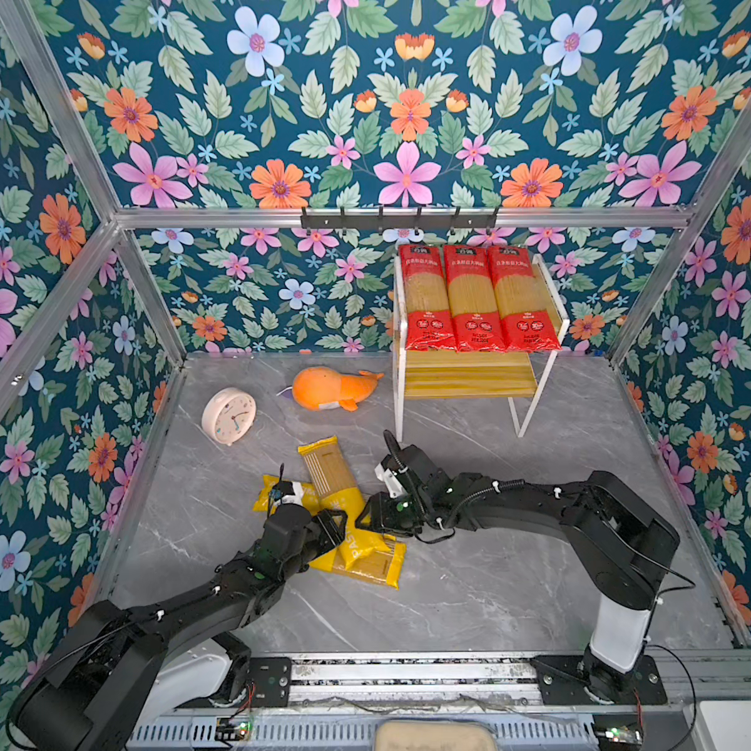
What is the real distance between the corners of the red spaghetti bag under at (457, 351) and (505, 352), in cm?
8.1
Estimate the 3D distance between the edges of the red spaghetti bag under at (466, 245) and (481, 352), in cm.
26.6
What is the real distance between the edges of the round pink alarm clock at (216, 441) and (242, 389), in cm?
13.0
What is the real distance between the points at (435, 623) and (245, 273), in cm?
84.9
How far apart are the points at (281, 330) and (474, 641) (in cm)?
84.0
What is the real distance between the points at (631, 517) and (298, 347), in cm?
93.3
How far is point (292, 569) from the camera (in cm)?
72.5
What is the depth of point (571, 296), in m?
1.130
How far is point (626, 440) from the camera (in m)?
1.066
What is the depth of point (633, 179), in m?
0.900
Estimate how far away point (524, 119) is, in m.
0.816
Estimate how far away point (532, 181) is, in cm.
90.5
